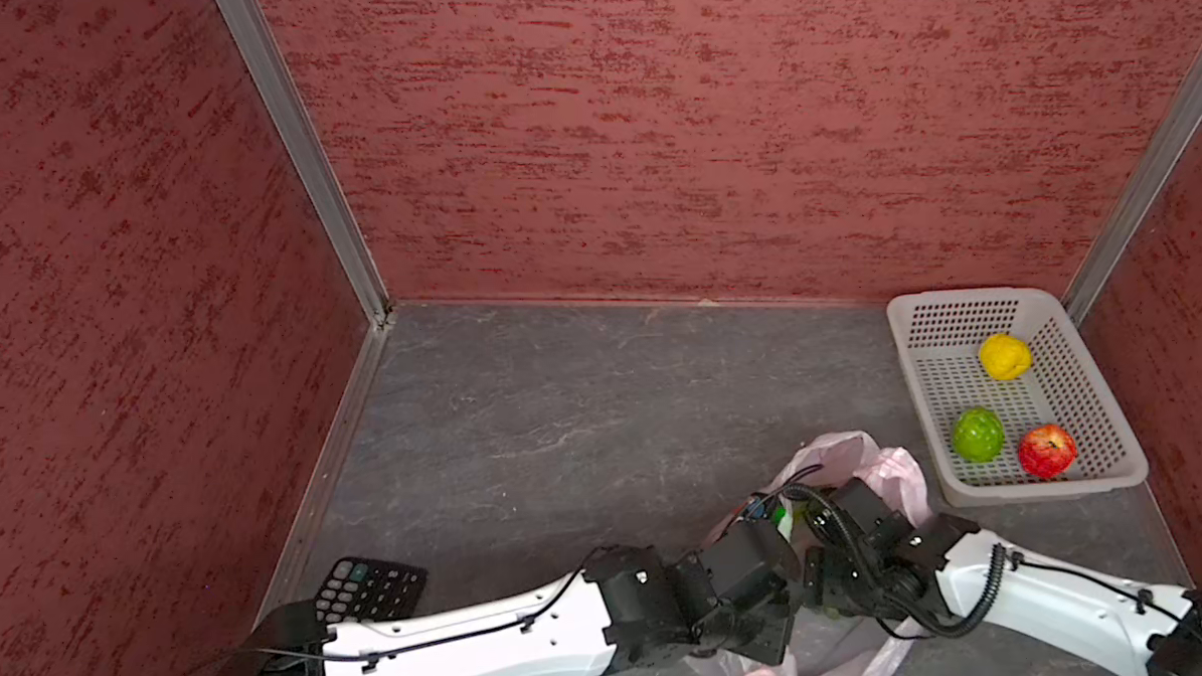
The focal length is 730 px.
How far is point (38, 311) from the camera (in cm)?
62.3
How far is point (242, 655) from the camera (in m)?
0.45
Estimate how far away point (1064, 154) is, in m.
1.05
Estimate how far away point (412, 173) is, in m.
1.08
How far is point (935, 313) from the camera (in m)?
1.13
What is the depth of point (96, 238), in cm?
68.4
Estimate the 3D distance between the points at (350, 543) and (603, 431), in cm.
36.6
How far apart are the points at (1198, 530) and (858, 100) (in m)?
0.74
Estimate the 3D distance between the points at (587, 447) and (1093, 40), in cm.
85.6
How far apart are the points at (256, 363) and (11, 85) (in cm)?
40.4
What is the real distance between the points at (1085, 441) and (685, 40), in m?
0.77
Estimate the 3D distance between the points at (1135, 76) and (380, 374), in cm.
116.3
